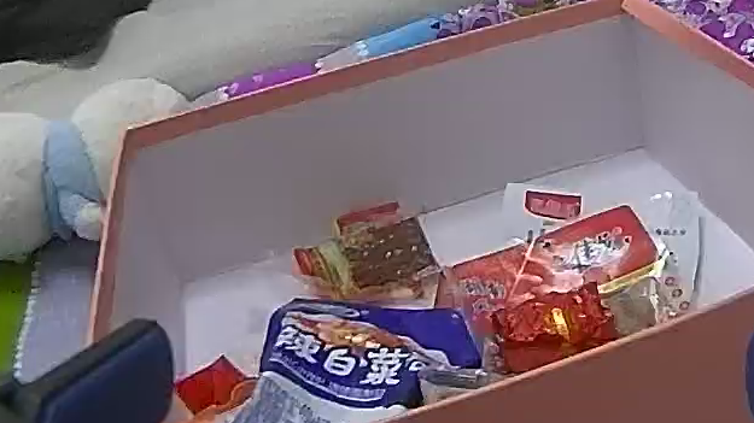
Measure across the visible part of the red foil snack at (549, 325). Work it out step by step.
Physical span ≈ 5.2 cm
Opposite edges: (499, 343), (606, 307)
Span in the image = √((606 - 499)² + (343 - 307)²) = 113 px
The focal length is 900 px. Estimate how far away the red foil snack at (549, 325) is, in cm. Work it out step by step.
Distance from the camera = focal length · physical span / span in the image = 900 · 5.2 / 113 = 41.4 cm
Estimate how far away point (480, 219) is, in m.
0.57
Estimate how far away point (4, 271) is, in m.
0.60
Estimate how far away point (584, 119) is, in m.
0.59
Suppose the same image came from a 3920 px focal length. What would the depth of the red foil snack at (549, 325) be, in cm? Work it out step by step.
Distance from the camera = focal length · physical span / span in the image = 3920 · 5.2 / 113 = 180.4 cm
